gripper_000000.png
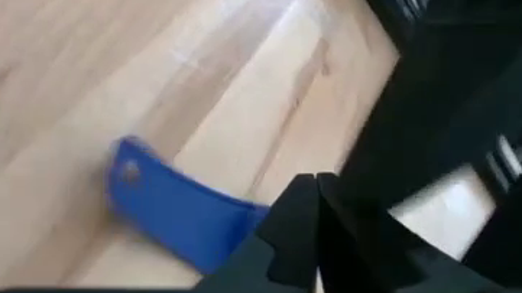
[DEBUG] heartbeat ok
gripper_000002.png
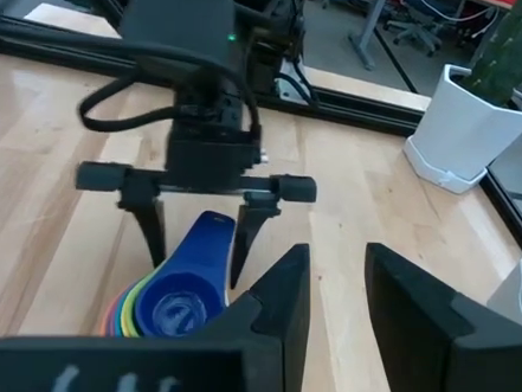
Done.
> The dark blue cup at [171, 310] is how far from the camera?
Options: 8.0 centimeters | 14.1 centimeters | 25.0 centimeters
25.0 centimeters
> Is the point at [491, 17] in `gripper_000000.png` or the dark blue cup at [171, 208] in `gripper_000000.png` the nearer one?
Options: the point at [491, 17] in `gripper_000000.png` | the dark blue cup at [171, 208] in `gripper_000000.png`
the point at [491, 17] in `gripper_000000.png`
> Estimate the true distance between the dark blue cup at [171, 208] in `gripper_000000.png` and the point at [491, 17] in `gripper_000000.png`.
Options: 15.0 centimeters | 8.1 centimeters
15.0 centimeters
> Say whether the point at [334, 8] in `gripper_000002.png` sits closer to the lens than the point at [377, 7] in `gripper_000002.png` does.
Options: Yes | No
No
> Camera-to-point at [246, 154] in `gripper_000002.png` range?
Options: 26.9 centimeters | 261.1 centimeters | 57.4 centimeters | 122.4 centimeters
26.9 centimeters
